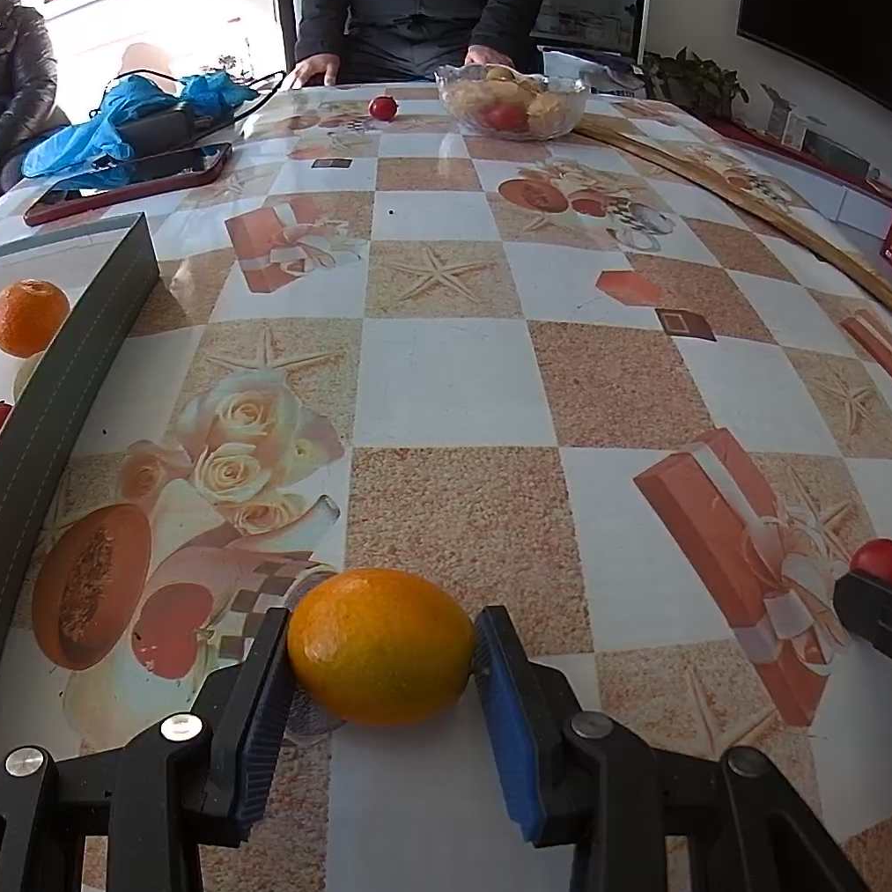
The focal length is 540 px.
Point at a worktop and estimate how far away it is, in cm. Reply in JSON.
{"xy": [451, 382], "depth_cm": 17.8}
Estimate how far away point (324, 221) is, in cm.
25.6
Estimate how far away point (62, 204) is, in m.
0.31
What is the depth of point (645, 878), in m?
0.04
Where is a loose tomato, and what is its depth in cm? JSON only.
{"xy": [382, 106], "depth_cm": 37.1}
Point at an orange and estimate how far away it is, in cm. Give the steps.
Position in the image: (382, 648)
Endpoints: (288, 627), (470, 668)
Size in the image = √((470 − 288)² + (668 − 627)²) = 187 px
True size ≈ 3.6 cm
Depth = focal length × true size / size in the image = 540 × 3.6 / 187 = 10.4 cm
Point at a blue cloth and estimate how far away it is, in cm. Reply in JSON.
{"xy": [108, 122], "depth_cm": 33.7}
